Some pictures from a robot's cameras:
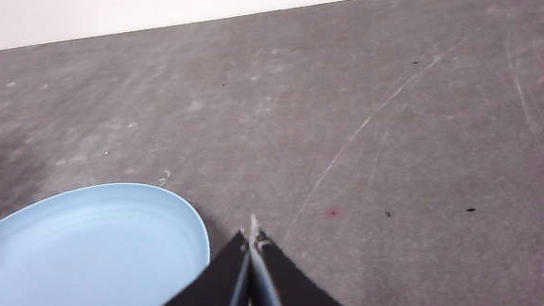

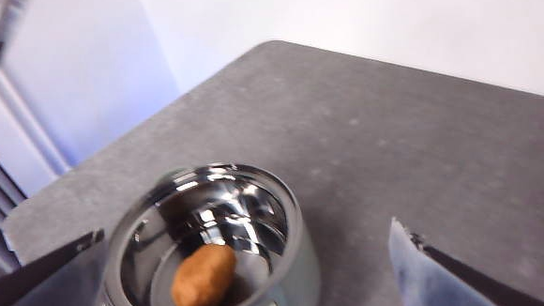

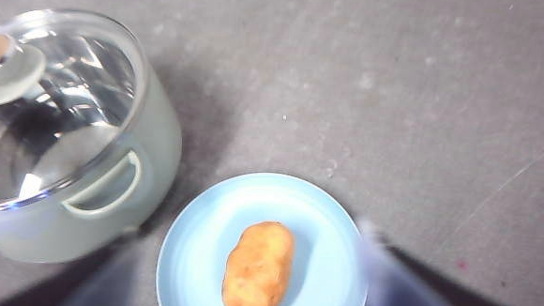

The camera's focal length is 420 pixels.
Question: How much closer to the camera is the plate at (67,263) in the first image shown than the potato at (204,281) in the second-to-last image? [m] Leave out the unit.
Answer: 0.172

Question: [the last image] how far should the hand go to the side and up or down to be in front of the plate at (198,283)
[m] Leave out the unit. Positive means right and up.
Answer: (-0.052, -0.194)

